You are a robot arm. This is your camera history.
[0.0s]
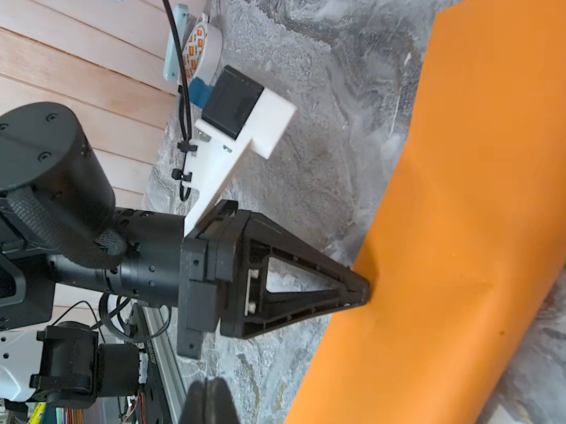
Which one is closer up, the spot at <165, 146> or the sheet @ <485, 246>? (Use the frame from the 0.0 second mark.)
The sheet @ <485, 246>.
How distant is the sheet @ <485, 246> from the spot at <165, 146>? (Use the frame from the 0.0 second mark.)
About 53.1 cm.
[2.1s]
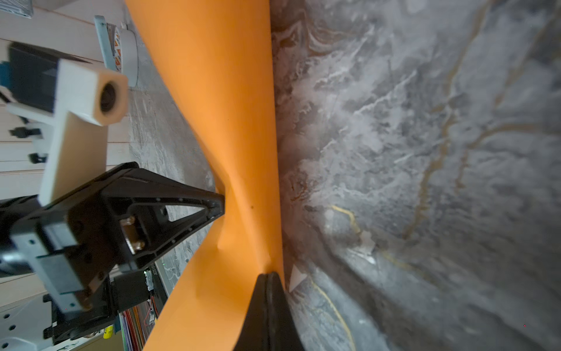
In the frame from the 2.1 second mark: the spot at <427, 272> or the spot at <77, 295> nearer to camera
The spot at <427, 272>.
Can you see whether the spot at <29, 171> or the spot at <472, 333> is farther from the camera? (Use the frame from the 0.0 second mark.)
The spot at <472, 333>.
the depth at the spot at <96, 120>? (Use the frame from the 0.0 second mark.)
About 56.4 cm.
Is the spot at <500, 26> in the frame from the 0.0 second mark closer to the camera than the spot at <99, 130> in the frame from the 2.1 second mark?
No.
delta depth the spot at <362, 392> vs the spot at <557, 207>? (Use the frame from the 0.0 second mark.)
About 4.7 cm.
